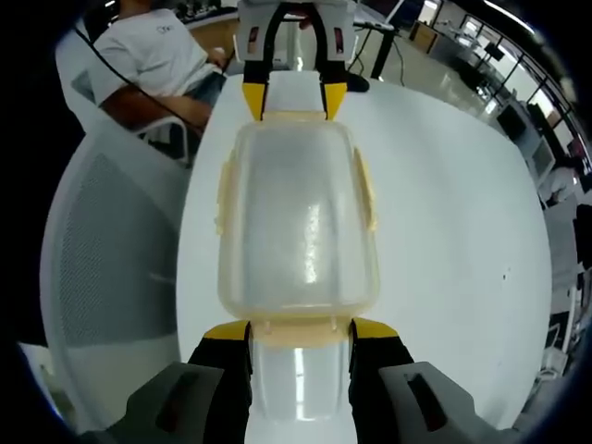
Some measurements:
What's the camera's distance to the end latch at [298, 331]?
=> About 11.1 cm
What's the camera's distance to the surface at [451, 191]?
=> About 27.6 cm
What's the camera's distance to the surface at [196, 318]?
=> About 20.7 cm
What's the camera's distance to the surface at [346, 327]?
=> About 10.7 cm
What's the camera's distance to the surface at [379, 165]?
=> About 27.9 cm
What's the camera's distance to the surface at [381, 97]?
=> About 33.8 cm
